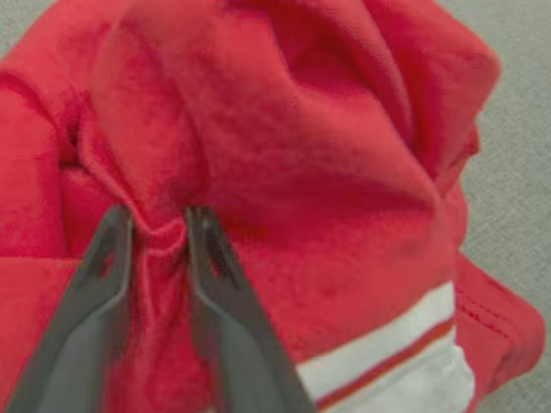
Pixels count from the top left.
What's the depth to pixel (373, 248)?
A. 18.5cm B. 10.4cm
B
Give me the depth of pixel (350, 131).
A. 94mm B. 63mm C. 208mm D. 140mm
A
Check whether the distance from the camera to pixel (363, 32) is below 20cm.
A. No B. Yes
B
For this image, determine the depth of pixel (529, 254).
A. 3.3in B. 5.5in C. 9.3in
C
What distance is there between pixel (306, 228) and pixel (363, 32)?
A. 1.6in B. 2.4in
A
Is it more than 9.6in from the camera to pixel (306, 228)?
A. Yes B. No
B
